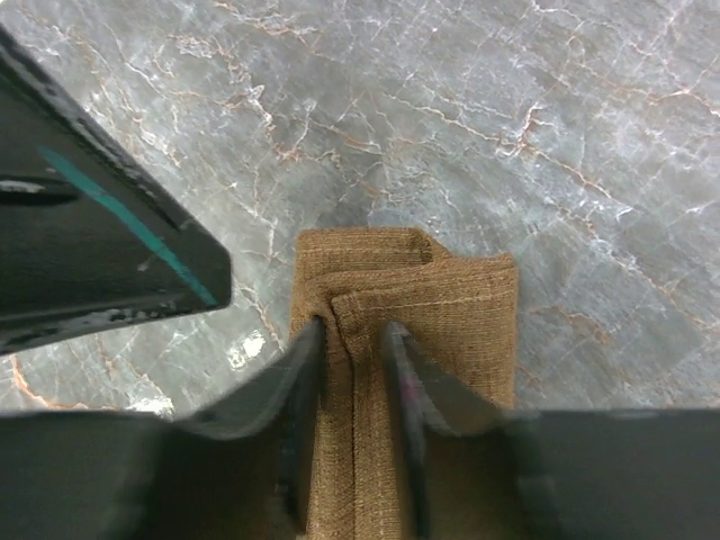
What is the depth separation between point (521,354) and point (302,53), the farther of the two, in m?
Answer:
0.026 m
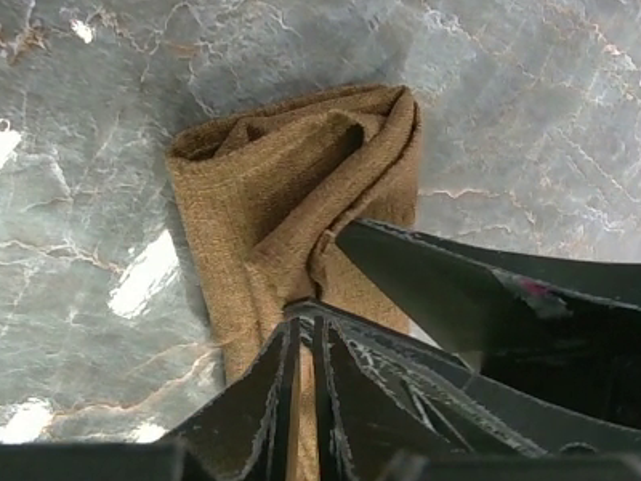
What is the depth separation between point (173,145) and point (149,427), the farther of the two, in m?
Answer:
0.066 m
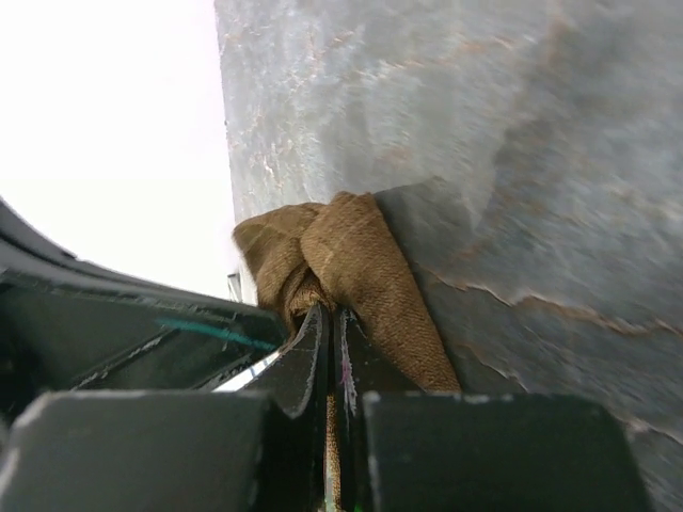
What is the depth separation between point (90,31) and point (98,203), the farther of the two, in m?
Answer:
0.088 m
